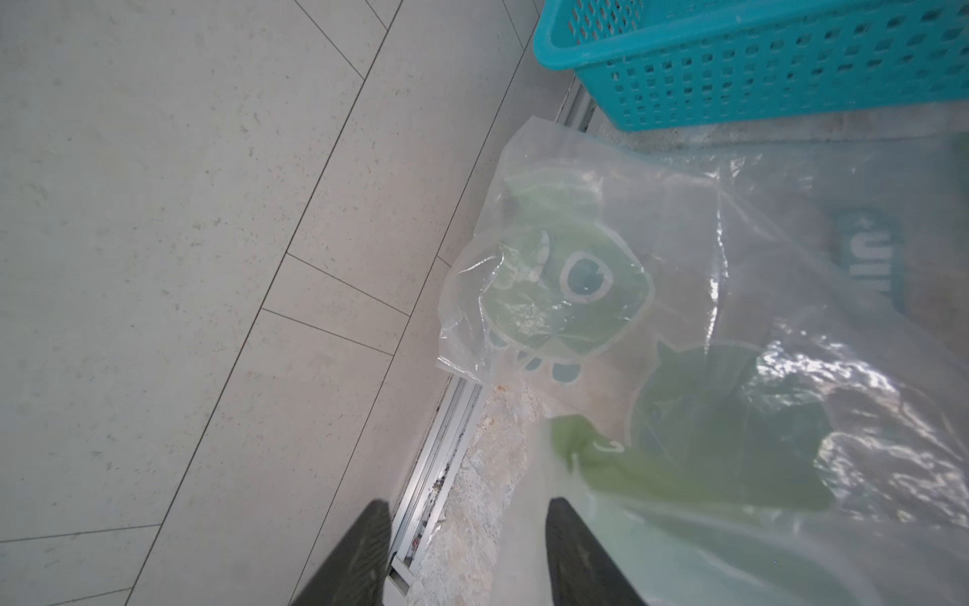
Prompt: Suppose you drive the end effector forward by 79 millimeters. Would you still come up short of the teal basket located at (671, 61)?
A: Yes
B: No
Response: A

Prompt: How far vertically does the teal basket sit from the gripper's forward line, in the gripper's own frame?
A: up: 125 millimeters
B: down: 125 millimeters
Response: A

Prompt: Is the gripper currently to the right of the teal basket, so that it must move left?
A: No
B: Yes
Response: A

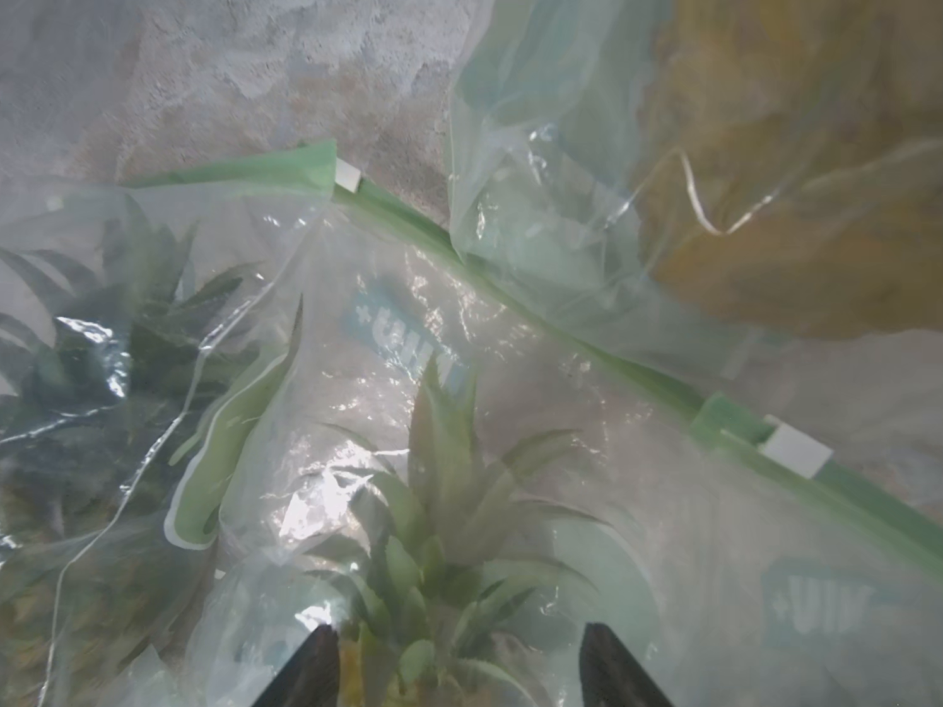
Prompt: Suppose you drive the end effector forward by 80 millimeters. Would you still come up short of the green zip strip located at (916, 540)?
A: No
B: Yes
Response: A

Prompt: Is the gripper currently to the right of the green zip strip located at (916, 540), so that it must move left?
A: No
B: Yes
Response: A

